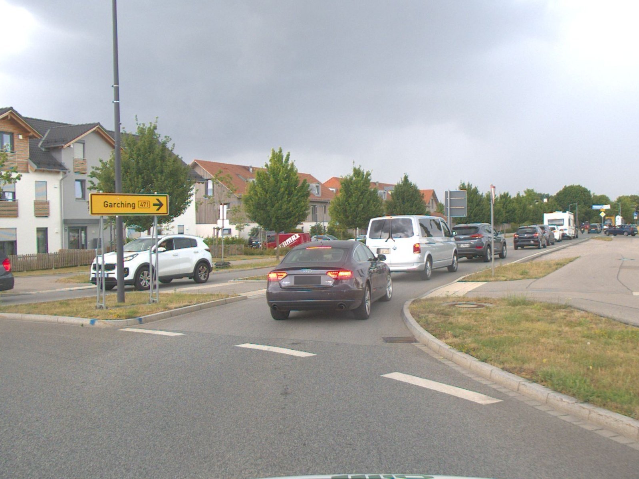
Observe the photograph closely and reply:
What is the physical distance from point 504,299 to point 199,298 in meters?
7.24

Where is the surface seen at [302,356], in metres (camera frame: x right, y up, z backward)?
(-0.21, -1.42, -8.25)

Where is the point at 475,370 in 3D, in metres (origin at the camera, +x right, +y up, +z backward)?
(1.77, -1.42, -7.26)

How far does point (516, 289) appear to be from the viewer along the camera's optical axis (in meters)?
15.2

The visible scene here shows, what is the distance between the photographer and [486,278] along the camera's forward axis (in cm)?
1837

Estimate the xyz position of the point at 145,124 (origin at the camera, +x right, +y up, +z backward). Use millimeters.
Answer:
(-8445, 5346, -31796)

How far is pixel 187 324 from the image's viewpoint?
11.8 meters

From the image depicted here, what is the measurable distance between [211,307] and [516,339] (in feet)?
25.8

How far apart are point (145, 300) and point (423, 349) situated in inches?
336

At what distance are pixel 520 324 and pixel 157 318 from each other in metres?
6.90

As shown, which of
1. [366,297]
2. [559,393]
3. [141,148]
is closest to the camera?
[559,393]

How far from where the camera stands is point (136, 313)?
12726 millimetres

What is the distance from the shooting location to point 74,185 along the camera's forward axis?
45425 millimetres

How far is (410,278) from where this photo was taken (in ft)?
68.6

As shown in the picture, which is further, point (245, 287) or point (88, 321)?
point (245, 287)

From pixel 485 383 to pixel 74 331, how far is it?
749cm

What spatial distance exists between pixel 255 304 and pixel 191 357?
21.0 ft

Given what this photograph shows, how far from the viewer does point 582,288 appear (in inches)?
597

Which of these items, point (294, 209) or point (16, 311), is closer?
point (16, 311)

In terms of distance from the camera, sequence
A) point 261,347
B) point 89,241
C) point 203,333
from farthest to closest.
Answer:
point 89,241, point 203,333, point 261,347

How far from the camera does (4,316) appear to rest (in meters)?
13.3

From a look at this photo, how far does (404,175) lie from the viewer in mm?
63443

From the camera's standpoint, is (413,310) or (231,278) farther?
(231,278)
